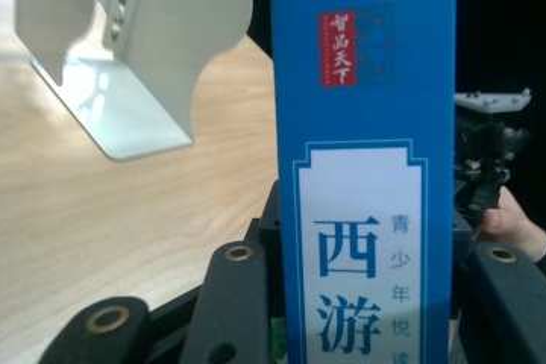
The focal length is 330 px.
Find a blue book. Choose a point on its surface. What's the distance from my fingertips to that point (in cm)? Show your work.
Where the fingertips would meet: at (345, 203), depth: about 11.4 cm
Blue book: at (364, 50), depth: about 6.5 cm
Ahead = object depth - fingertip depth = 6.5 - 11.4 = -4.9 cm
Right of the fingertips: about 0.0 cm
Down from the fingertips: about -3.3 cm
Total distance = sqrt(ahead^2 + right^2 + down^2) = sqrt((-4.9)^2 + 0.0^2 + (-3.3)^2) = 5.9 cm
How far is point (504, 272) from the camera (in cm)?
6.8
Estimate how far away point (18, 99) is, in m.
0.267
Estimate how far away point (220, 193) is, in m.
0.323
